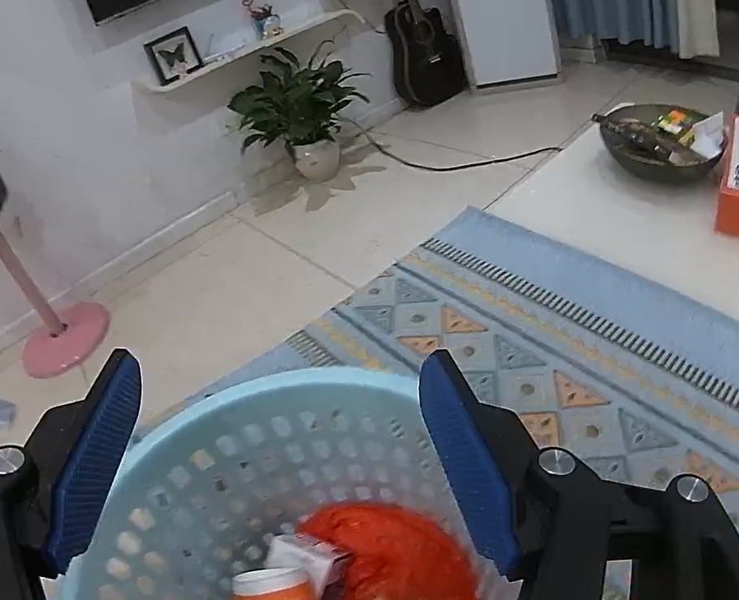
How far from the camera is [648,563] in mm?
71

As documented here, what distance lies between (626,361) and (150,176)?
65.76 inches

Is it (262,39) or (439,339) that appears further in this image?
(262,39)

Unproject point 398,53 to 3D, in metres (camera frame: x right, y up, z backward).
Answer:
(0.162, 1.116, -2.136)

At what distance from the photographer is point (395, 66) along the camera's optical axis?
2.179 metres

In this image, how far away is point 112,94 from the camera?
1478mm

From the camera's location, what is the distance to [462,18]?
6.714 feet

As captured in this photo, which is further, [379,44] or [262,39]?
[379,44]

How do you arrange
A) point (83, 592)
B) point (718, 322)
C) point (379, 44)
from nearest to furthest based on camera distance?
point (83, 592) < point (718, 322) < point (379, 44)

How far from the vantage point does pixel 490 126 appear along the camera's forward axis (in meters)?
1.984

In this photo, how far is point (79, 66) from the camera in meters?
1.362

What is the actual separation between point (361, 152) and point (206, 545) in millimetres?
1903

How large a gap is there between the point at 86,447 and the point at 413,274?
712mm

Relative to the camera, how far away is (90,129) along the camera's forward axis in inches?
58.08

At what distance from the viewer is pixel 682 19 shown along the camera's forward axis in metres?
1.658

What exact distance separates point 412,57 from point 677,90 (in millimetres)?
1269

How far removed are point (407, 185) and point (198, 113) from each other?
2.685 ft

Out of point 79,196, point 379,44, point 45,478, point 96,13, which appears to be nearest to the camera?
point 45,478

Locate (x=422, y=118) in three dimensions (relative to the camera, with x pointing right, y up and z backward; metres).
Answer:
(0.259, 0.811, -2.197)

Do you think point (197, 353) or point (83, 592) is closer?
point (83, 592)

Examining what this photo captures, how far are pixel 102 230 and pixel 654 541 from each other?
6.224ft

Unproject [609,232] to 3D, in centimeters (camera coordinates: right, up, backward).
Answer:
(37.7, 9.3, -72.4)

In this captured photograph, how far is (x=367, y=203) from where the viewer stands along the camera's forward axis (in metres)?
1.743
